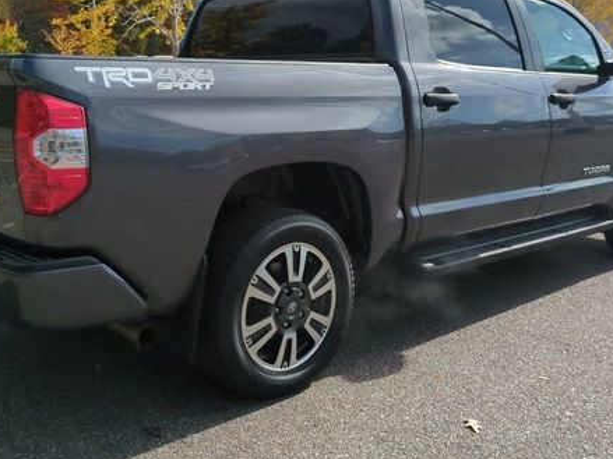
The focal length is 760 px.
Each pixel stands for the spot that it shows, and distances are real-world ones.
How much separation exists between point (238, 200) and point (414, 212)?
0.96 metres

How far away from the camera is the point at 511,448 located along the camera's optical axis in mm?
3034

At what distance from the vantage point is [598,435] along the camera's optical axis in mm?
3159

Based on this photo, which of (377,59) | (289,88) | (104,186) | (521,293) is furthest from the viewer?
(521,293)

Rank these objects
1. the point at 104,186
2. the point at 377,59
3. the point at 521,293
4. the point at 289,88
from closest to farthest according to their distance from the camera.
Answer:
the point at 104,186
the point at 289,88
the point at 377,59
the point at 521,293

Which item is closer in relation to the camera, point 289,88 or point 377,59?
point 289,88

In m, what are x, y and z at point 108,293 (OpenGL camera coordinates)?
(-0.72, -0.23, -2.73)

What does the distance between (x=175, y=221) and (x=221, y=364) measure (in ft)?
2.22

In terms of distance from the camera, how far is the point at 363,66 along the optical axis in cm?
356

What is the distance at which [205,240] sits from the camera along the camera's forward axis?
3.00 meters

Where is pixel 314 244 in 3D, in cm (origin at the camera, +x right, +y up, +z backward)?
(4, -7, -339)

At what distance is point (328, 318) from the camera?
11.5 ft

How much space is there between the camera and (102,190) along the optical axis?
103 inches

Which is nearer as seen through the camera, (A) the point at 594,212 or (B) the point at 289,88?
(B) the point at 289,88

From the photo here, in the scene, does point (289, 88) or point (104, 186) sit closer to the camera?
point (104, 186)

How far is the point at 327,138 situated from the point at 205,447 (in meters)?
1.39

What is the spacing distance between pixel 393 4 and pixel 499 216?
136cm

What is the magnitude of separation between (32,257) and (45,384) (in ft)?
3.37

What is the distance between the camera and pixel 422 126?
3.74 m

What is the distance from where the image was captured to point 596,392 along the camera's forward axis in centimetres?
356

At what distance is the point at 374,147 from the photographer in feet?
11.6

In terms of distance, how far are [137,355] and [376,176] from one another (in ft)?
4.94

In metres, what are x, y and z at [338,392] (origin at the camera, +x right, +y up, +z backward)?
(0.14, -0.74, -3.51)
